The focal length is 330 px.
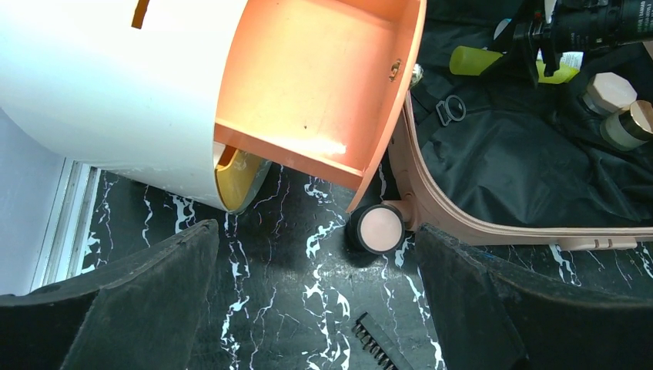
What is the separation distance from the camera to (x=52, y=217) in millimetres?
371

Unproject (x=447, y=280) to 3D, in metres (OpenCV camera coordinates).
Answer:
(0.043, 0.031, 0.113)

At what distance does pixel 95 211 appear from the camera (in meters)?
0.373

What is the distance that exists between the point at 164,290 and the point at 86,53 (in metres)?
0.171

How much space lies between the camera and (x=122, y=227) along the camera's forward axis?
0.370 metres

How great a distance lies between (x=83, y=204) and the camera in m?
0.375

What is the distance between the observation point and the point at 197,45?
18.8cm

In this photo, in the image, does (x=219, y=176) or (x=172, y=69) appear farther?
(x=219, y=176)

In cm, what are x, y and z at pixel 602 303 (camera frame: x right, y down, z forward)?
(4.9, 2.0, 5.7)

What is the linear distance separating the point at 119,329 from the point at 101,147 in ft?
0.689

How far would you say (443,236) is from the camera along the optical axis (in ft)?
0.398

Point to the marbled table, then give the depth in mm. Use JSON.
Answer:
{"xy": [293, 309], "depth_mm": 363}

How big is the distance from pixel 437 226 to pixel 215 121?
0.789ft

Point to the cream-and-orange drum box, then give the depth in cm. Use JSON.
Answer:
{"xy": [116, 92], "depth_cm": 20.1}

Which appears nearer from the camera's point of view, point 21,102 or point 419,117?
point 21,102

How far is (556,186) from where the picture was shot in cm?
45.3

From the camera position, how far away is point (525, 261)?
1.397 feet

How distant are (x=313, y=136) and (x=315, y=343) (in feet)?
0.749
